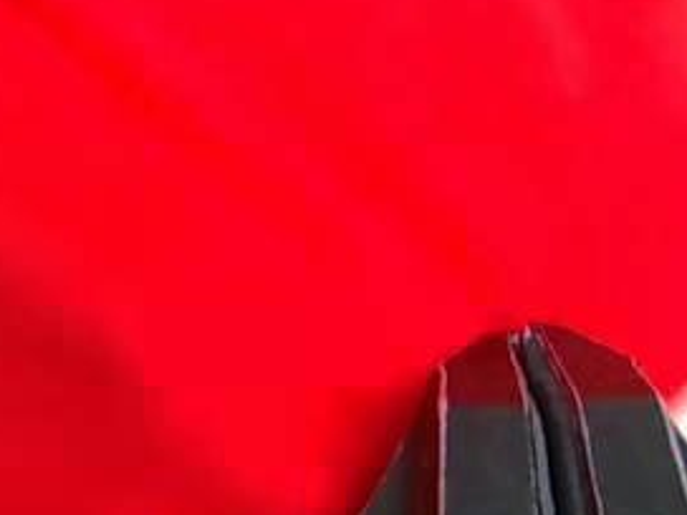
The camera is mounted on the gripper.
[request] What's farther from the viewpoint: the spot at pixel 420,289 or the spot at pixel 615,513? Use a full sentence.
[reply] From the camera's viewpoint, the farther of the spot at pixel 420,289 and the spot at pixel 615,513 is the spot at pixel 420,289.
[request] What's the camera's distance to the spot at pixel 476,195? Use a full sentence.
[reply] The distance from the camera to the spot at pixel 476,195 is 10.2 cm.
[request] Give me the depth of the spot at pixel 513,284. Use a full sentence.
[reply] The distance between the lens and the spot at pixel 513,284 is 9.9 cm.
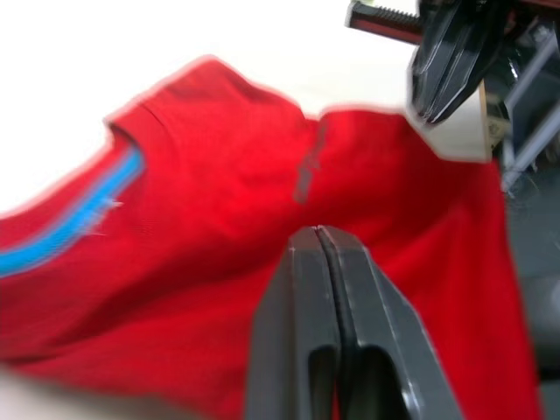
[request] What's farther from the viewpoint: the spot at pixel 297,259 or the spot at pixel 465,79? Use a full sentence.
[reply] From the camera's viewpoint, the farther of the spot at pixel 297,259 and the spot at pixel 465,79 is the spot at pixel 465,79.
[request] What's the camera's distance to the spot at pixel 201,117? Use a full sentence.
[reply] The distance from the camera to the spot at pixel 201,117 is 22.2 cm.
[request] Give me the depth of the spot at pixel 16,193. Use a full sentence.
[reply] The distance between the lens and the spot at pixel 16,193 is 16.7 cm.
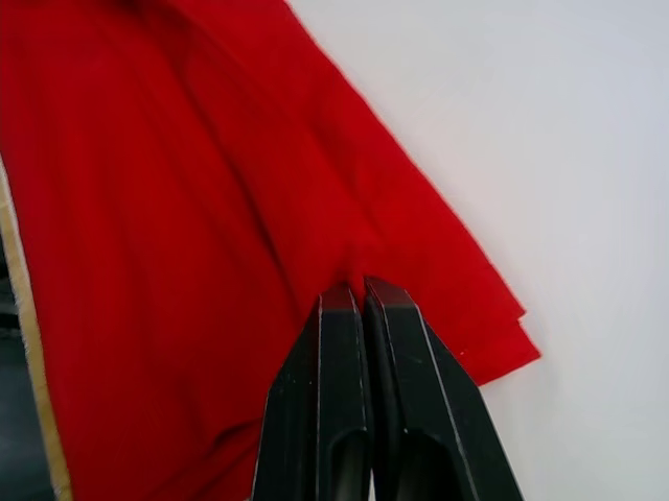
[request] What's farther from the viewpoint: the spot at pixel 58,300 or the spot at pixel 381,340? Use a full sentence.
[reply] From the camera's viewpoint, the farther of the spot at pixel 58,300 and the spot at pixel 381,340 is the spot at pixel 58,300.
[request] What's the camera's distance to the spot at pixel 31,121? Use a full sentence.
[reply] The distance from the camera to the spot at pixel 31,121 is 16.6 cm.
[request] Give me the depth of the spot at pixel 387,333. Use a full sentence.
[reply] The distance between the lens and the spot at pixel 387,333 is 6.8 cm.
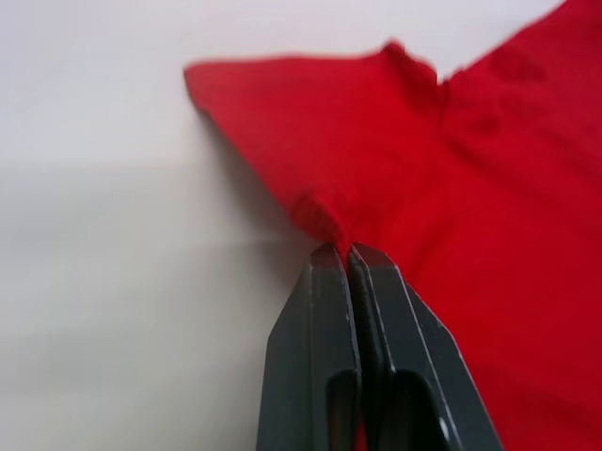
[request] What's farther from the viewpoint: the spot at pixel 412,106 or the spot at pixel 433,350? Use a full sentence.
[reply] From the camera's viewpoint, the farther of the spot at pixel 412,106 and the spot at pixel 433,350 is the spot at pixel 412,106.
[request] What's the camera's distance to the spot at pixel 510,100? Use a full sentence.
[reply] The distance from the camera to the spot at pixel 510,100 is 18.2 cm.
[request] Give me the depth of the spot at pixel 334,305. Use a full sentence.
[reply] The distance between the lens and the spot at pixel 334,305 is 6.5 cm.
